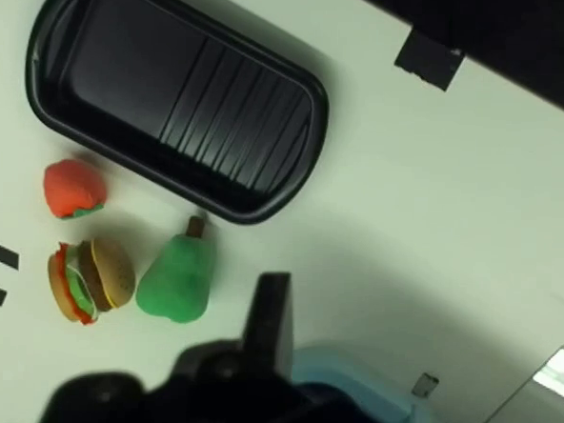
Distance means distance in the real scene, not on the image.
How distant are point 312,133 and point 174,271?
0.580 ft

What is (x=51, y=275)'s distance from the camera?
65.6 cm

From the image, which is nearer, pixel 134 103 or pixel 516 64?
pixel 134 103

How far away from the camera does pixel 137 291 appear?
65.3cm

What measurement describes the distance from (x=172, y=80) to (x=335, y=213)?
19.0 centimetres

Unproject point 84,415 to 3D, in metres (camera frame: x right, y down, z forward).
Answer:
(-0.029, 0.030, 0.105)

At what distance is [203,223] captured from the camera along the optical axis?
0.67 m

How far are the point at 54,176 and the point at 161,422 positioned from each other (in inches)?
22.45

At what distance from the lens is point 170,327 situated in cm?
73.1

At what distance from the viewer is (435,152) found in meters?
0.61

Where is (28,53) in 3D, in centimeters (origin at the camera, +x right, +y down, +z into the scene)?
(-21.8, -13.7, 62.6)

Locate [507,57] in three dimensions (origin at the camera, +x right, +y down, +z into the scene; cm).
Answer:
(44.4, -30.4, 134.4)

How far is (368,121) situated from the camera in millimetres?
613

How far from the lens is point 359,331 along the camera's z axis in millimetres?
691

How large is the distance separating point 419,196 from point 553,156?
0.12m

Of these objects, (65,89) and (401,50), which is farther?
(65,89)

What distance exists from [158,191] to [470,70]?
0.31m

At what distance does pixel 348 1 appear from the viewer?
58.3 centimetres

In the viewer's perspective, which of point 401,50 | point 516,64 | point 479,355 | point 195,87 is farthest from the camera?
point 516,64

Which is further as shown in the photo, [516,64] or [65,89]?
[516,64]

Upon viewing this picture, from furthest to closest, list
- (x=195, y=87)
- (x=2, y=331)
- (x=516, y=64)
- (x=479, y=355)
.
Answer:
(x=516, y=64)
(x=2, y=331)
(x=479, y=355)
(x=195, y=87)

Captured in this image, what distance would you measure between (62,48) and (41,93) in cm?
4.4

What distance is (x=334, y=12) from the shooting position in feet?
1.93
